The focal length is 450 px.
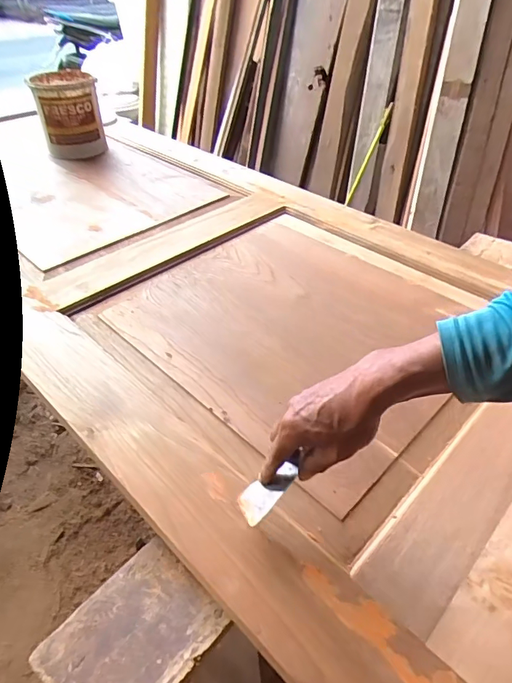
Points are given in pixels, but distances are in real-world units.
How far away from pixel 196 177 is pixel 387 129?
1226 mm

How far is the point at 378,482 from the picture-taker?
0.551m

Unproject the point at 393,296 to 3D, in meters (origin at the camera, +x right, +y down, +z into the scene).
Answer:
(0.246, -0.081, 0.813)

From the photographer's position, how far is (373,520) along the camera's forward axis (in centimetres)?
51.6

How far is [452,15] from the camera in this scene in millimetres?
1974

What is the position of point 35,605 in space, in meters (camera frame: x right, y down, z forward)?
(-0.570, 0.681, 1.173)

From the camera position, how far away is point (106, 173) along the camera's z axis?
1239mm

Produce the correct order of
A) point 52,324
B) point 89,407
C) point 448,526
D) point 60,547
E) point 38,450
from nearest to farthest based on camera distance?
point 448,526 → point 89,407 → point 52,324 → point 60,547 → point 38,450

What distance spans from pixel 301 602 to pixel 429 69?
230.5 centimetres

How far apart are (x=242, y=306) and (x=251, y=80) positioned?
2.168m

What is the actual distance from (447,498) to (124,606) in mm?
375

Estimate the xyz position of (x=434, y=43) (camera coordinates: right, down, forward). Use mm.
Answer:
(795, -1325, 2018)

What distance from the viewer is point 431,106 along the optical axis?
208.3 cm

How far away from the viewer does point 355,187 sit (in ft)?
7.078

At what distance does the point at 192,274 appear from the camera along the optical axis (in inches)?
34.53

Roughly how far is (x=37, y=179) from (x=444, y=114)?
156.4 centimetres

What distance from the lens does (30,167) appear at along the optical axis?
1298 millimetres

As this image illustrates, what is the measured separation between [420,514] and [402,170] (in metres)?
1.976

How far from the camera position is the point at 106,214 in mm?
1058

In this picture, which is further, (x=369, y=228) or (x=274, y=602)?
(x=369, y=228)

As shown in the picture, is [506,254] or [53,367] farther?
[506,254]

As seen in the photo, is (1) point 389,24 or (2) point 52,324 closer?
(2) point 52,324

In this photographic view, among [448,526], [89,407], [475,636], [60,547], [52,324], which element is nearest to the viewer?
[475,636]
